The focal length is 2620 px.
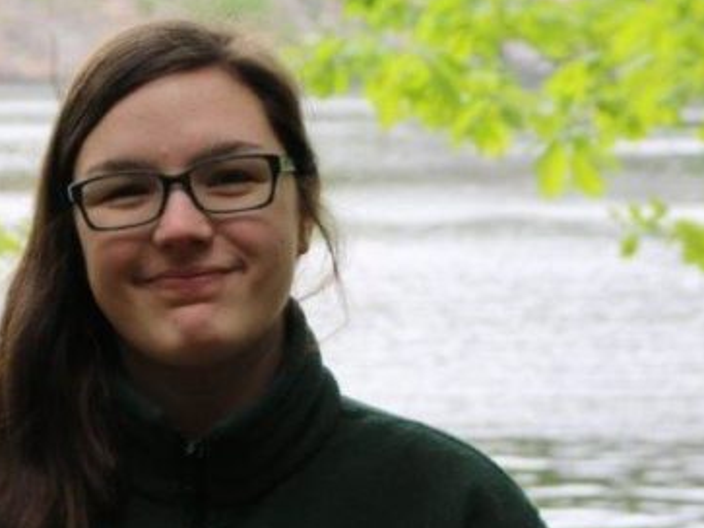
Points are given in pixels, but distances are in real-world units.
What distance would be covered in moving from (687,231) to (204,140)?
578 centimetres

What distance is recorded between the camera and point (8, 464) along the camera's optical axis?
2416mm

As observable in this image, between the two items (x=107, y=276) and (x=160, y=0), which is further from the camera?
(x=160, y=0)

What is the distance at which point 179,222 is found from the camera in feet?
7.55

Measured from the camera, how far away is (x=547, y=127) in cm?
768

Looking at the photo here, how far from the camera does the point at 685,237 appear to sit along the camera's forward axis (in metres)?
8.03

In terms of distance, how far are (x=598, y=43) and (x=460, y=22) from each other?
1.42ft

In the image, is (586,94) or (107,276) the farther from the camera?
(586,94)

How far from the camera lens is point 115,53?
2.37 m

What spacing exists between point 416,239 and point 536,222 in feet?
19.9

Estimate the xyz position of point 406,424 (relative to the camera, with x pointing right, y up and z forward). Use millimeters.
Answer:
(49, -146, 2391)

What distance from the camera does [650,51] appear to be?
734cm

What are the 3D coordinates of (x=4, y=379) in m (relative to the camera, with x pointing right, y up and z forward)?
(-0.33, -0.11, 2.48)

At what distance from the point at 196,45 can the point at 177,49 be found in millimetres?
19

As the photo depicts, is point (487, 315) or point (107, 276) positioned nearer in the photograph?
point (107, 276)

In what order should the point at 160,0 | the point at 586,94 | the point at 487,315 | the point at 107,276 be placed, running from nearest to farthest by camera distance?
the point at 107,276, the point at 160,0, the point at 586,94, the point at 487,315

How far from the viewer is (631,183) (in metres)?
74.2

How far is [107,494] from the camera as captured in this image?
7.71ft

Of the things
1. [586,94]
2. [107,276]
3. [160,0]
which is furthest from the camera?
[586,94]

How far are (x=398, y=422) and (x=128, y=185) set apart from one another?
0.32 m

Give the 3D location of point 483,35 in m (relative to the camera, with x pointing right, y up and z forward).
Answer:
(0.40, 0.69, 7.89)

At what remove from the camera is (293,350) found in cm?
240

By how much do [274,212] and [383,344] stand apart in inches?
1383
